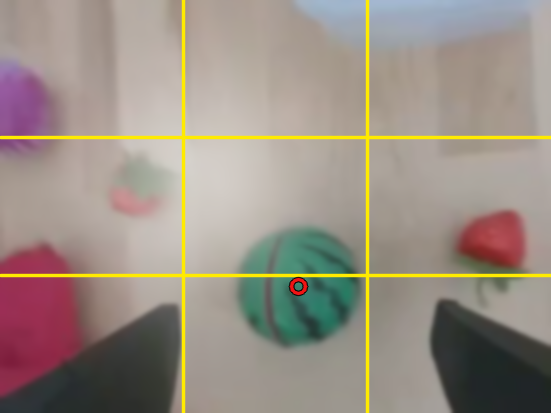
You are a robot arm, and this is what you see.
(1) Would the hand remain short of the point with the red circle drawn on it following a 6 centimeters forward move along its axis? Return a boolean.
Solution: true
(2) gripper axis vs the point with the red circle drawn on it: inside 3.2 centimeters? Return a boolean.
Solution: false
